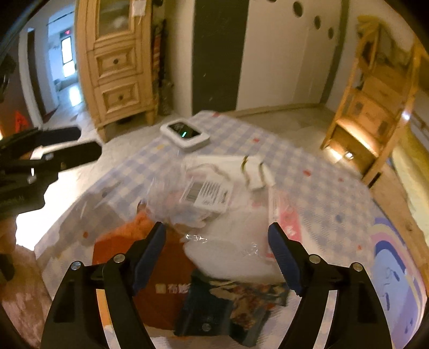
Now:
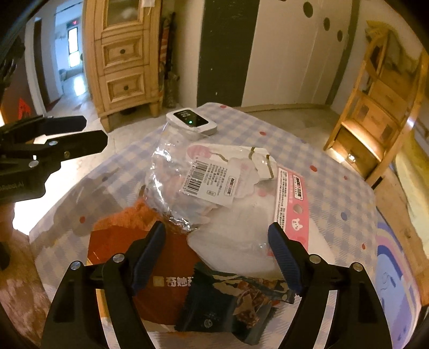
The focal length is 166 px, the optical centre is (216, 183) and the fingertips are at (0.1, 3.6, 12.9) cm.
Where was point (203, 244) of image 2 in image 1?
[199, 251]
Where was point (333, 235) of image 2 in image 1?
[327, 239]
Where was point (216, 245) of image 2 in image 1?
[212, 251]
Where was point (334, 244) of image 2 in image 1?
[328, 248]
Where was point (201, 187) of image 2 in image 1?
[197, 199]
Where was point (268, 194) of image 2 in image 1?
[261, 202]
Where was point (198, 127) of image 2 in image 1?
[192, 138]
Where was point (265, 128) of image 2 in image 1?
[258, 135]
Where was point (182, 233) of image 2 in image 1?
[180, 243]
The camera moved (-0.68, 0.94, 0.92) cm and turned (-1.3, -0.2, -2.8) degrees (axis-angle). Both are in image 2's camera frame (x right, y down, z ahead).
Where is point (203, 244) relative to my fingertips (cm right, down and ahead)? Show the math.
Match in image 1: (199, 251)
Lens distortion: small
Corrected for the turn = (199, 251) rotated by (1.3, 0.2, 2.8) degrees = (197, 246)
Disparity in x = 197 - 203 = -6 px, too small to triangulate
Estimated depth ≈ 11.0 cm
Right of the camera ≈ -0.9 cm
Down from the camera ≈ 4.3 cm
Offset = (right, down, depth) - fingertips = (-0.9, 4.3, 11.0) - (0.1, 3.6, 12.9) = (-1.0, 0.7, -1.9) cm
Is that point where the fingertips would close? yes
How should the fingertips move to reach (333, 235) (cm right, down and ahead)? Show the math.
Match in image 1: (327, 239)
Lens distortion: too large to triangulate
Estimated depth ≈ 16.7 cm
Right of the camera ≈ 15.1 cm
Down from the camera ≈ 6.7 cm
Offset = (right, down, depth) - fingertips = (15.1, 6.7, 16.7) - (0.1, 3.6, 12.9) = (15.0, 3.1, 3.8) cm
Is that point where the fingertips would close? no
